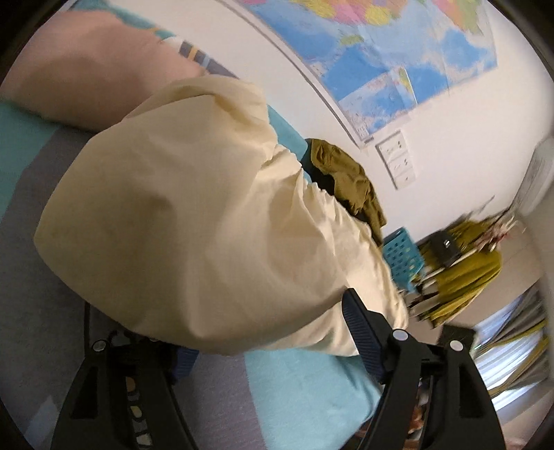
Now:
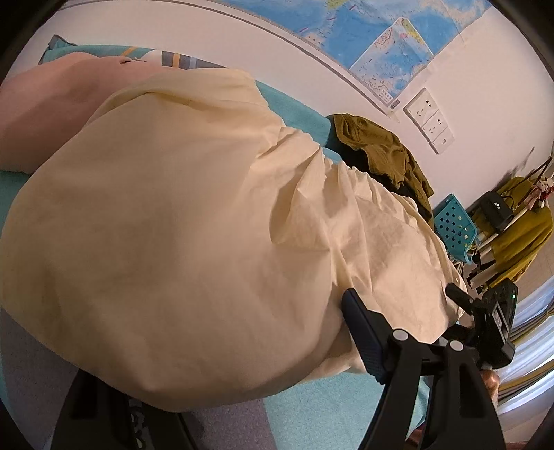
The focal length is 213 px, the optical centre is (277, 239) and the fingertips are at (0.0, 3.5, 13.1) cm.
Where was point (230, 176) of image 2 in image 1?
[244, 178]
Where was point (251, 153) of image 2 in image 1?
[257, 163]
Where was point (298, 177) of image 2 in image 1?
[289, 190]
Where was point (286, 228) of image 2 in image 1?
[285, 227]
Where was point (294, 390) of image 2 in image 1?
[269, 365]
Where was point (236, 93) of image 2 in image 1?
[257, 110]
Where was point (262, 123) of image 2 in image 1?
[265, 138]
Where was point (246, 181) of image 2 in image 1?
[252, 185]
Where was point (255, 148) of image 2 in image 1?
[260, 160]
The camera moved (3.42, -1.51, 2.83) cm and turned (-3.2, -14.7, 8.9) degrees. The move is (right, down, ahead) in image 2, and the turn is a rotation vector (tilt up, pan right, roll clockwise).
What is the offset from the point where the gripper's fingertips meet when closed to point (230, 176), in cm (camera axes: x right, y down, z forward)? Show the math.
Match in image 1: (244, 178)
Lens distortion: small
Without the rotation = (244, 178) rotated by (3.2, 14.7, -8.9) degrees = (289, 167)
Shift in x = 289 - 230 = 59 px
Pixels from centre = 289 - 277 = 12 px
Depth = (focal length * move right - pixels from centre * move ahead) / shift = (213 * 3.42 - 12 * 2.83) / 59 = (728.46 - 33.96) / 59 = 694.5 / 59 = 11.8 cm
Right of the camera ~ -2.8 cm
Down from the camera ~ -3.7 cm
Offset = (right, down, depth) - fingertips = (-2.8, -3.7, 11.8) - (0.0, 3.5, 13.1) = (-2.8, -7.2, -1.3) cm
Would closing now pinch that exact spot? no
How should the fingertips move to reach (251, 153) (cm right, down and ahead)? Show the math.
Match in image 1: (257, 163)
Lens distortion: small
Without the rotation = (257, 163) rotated by (3.2, 14.7, -8.9) degrees = (299, 149)
Shift in x = 299 - 251 = 48 px
Pixels from centre = 299 - 277 = 22 px
Depth = (focal length * move right - pixels from centre * move ahead) / shift = (213 * 3.42 - 22 * 2.83) / 48 = (728.46 - 62.26) / 48 = 666.2 / 48 = 13.9 cm
Right of the camera ~ -1.9 cm
Down from the camera ~ -6.0 cm
Offset = (right, down, depth) - fingertips = (-1.9, -6.0, 13.9) - (0.0, 3.5, 13.1) = (-1.9, -9.5, 0.8) cm
Would closing now pinch that exact spot? no
